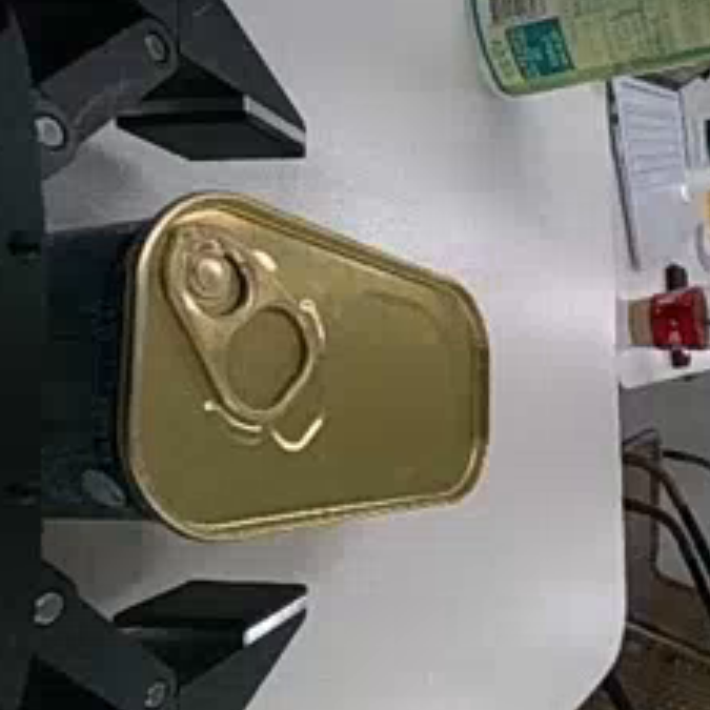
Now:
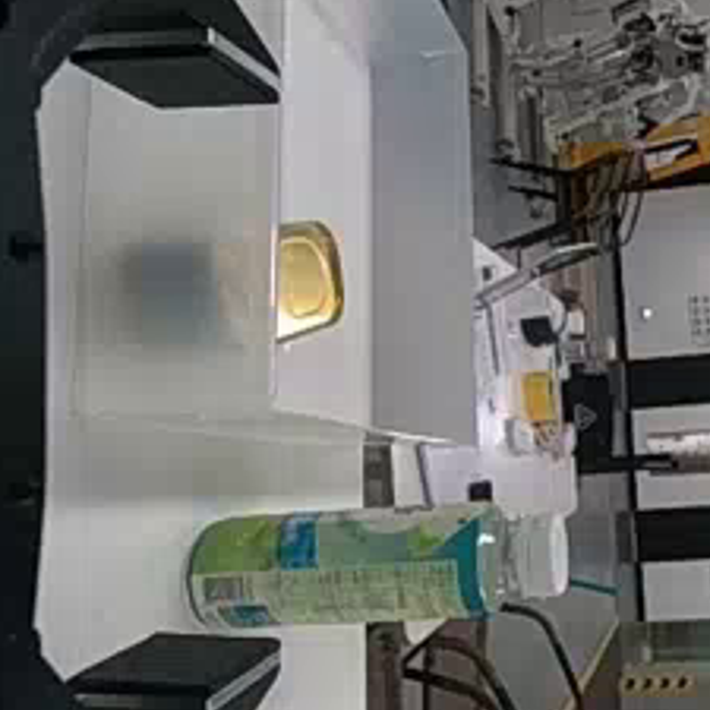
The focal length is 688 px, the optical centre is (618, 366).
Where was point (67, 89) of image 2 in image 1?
out of view
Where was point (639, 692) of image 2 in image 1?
out of view
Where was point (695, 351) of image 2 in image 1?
out of view
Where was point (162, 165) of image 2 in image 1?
out of view
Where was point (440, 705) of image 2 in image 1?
hidden
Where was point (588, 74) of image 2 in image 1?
out of view
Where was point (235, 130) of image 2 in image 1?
out of view
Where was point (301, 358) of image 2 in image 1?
out of view
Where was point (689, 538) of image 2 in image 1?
out of view
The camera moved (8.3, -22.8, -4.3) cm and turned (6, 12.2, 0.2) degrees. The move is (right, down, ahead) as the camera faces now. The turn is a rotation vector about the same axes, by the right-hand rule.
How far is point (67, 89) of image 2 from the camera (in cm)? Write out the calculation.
Same point in image 1: out of view, so can't triangulate
Depth by eye: about 28.9 cm
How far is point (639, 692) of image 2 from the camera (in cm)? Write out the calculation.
Same point in image 1: out of view, so can't triangulate
Depth by eye: about 715.1 cm
